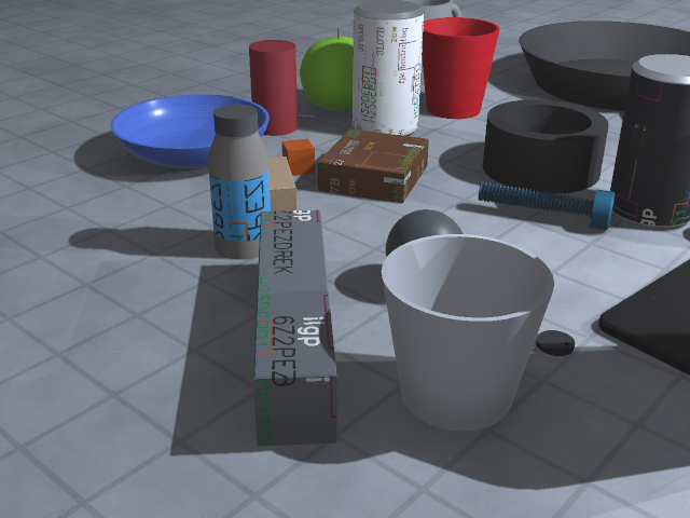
- Estimate the camera's range to the key @ [555, 342].
- Around 20.1 inches.
- Estimate the camera's range to the spot at [42, 208].
- Around 26.6 inches.
- Estimate the camera's range to the box @ [293, 334].
- Around 17.5 inches.
